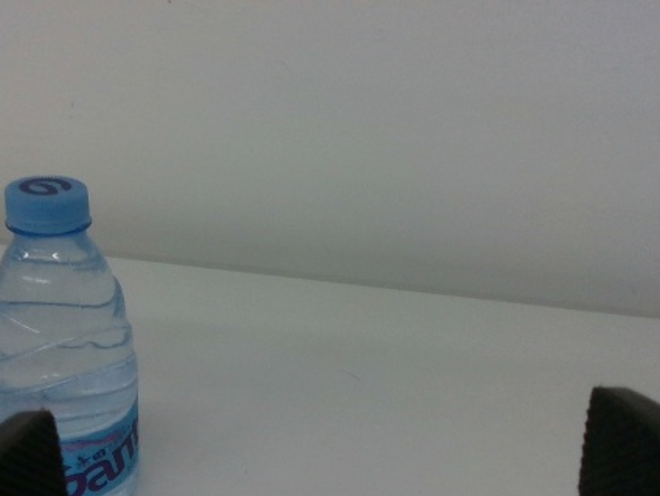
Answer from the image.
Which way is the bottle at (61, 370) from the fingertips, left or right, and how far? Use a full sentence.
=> Relative to the jaws, the side-to-side position of the bottle at (61, 370) is 10.4cm left.
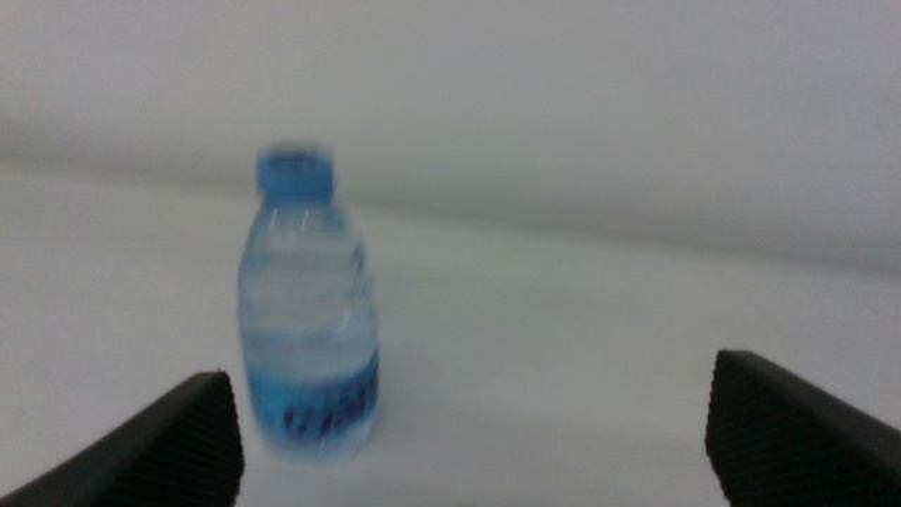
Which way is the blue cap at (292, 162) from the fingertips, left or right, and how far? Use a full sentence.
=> Relative to the jaws, the side-to-side position of the blue cap at (292, 162) is 7.0cm left.
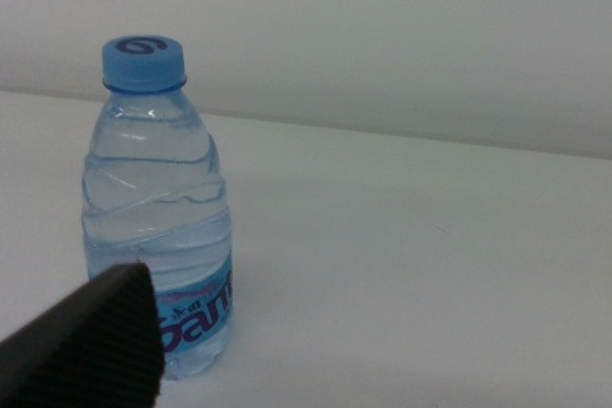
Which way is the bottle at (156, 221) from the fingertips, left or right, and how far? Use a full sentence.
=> Relative to the jaws, the side-to-side position of the bottle at (156, 221) is 10.4cm left.
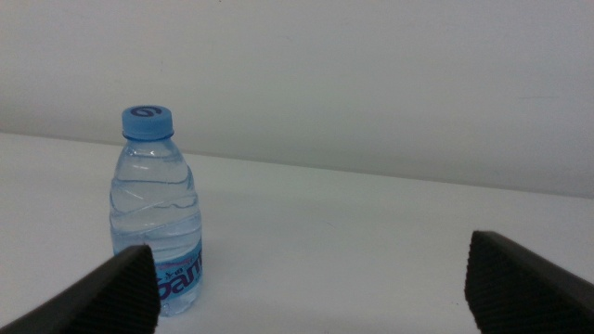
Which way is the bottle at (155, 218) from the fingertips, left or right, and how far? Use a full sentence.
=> Relative to the jaws, the side-to-side position of the bottle at (155, 218) is 10.4cm left.
